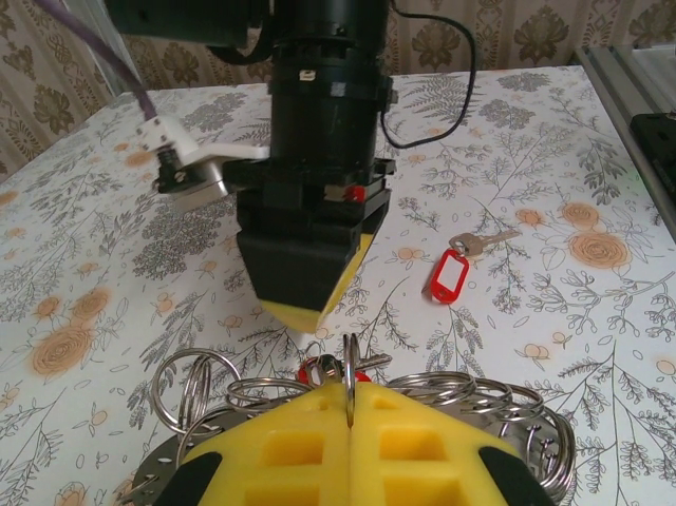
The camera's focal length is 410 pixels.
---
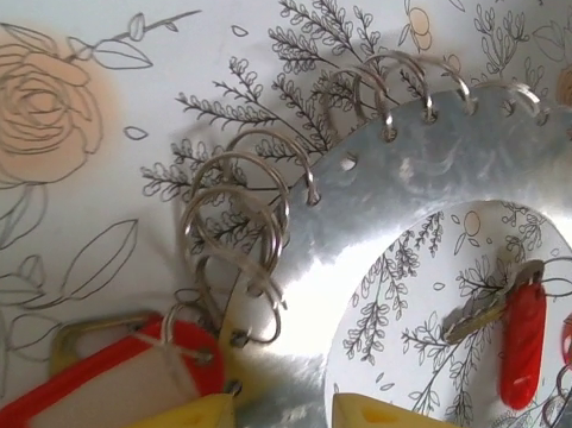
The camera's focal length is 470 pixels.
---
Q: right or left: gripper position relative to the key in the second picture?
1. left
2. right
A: 1
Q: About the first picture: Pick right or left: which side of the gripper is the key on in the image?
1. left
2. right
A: 2
